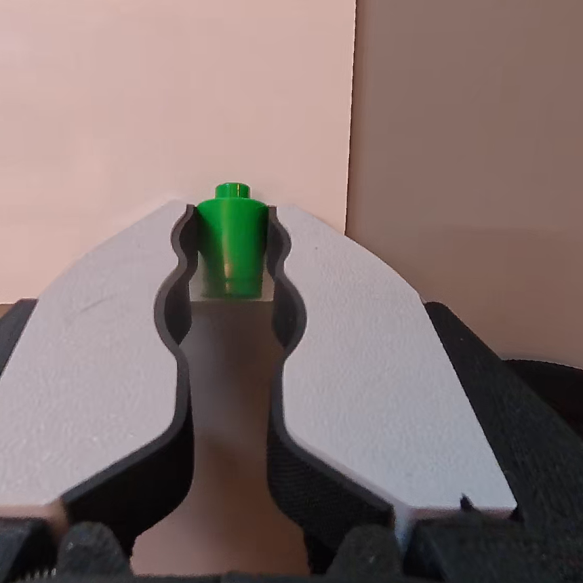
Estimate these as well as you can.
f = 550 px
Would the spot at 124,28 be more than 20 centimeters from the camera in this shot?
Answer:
no
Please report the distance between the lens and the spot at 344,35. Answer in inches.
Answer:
5.7 inches
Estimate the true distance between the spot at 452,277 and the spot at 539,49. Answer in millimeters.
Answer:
69 millimeters
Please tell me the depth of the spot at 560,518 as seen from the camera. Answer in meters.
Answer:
0.069 meters
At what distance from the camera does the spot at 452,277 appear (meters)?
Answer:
0.168 meters
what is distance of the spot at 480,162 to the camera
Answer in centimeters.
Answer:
16.2 centimeters
